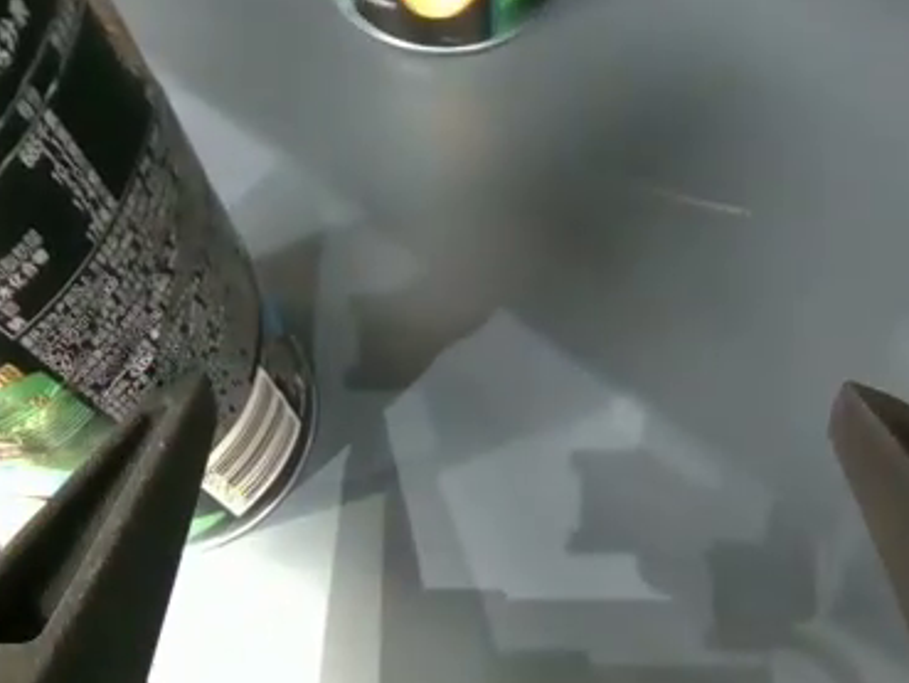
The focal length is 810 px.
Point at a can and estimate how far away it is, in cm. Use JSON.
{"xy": [434, 18], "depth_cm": 23.4}
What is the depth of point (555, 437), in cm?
18.8
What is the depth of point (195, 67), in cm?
23.9
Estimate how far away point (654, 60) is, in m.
0.232
